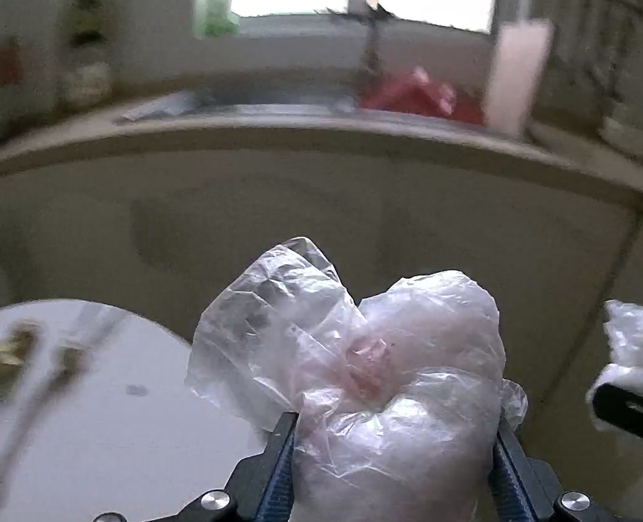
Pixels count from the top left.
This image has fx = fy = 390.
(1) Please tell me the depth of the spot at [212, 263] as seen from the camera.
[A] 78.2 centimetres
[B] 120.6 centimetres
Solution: A
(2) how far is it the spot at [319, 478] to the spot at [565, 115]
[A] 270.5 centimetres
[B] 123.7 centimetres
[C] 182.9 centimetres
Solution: B
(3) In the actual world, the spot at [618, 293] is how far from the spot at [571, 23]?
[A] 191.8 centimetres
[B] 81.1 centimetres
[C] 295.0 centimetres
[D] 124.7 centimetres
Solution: B
